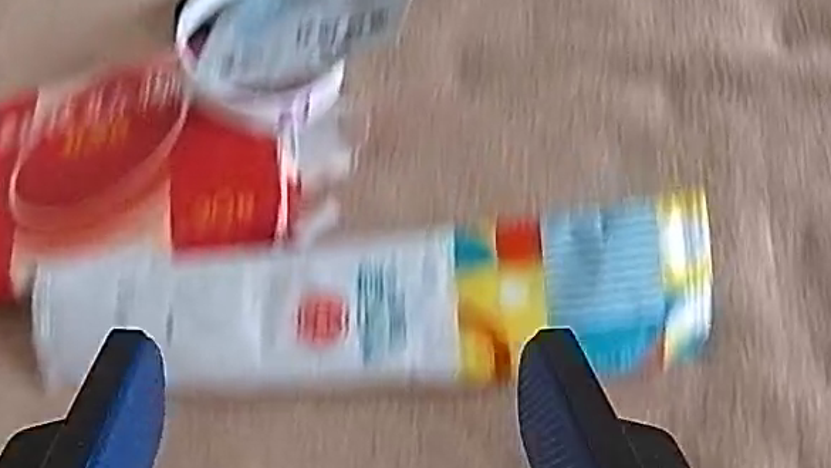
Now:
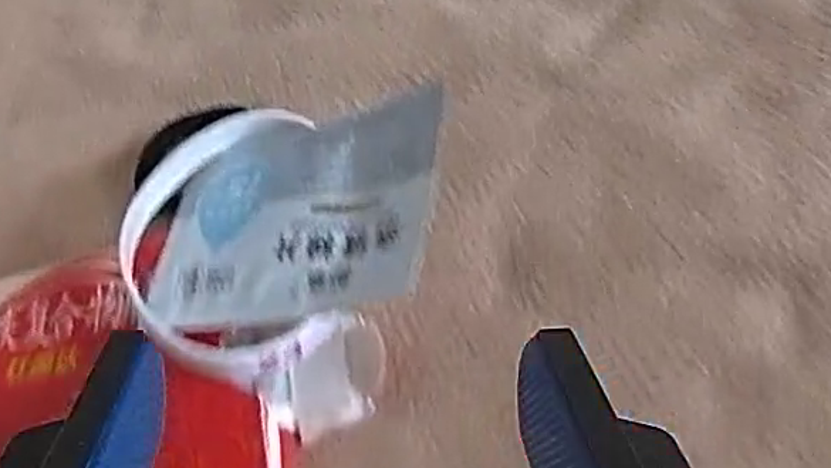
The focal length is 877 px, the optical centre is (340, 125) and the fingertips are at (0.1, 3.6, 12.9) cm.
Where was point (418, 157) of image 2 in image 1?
out of view
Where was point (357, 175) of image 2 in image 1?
out of view
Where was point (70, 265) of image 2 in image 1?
[123, 67]
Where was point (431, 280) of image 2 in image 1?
[404, 75]
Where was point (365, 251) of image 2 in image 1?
[362, 33]
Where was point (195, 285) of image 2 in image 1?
[231, 64]
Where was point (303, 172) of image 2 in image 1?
out of view
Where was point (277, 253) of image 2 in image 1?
[296, 36]
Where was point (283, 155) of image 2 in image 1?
out of view
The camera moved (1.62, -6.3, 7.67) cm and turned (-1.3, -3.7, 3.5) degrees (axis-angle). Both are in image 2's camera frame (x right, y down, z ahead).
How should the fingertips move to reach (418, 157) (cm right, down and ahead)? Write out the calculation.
Match in image 1: out of view, so can't triangulate
Depth ≈ 19.6 cm
Right of the camera = (x - centre x) · depth / focal length = (418 - 340) · 19.6 / 877 = 1.7 cm
Down from the camera = (y - centre y) · depth / focal length = (157 - 125) · 19.6 / 877 = 0.7 cm
From the fingertips = (right, down, depth) - fingertips = (1.7, 0.7, 19.6) - (0.1, 3.6, 12.9) = (1.6, -2.9, 6.7) cm
Between the fingers? no
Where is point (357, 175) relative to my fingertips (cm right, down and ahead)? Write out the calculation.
Match in image 1: out of view, so can't triangulate
Depth ≈ 20.2 cm
Right of the camera = (x - centre x) · depth / focal length = (357 - 340) · 20.2 / 877 = 0.4 cm
Down from the camera = (y - centre y) · depth / focal length = (175 - 125) · 20.2 / 877 = 1.2 cm
From the fingertips = (right, down, depth) - fingertips = (0.4, 1.2, 20.2) - (0.1, 3.6, 12.9) = (0.3, -2.4, 7.3) cm
Between the fingers? no
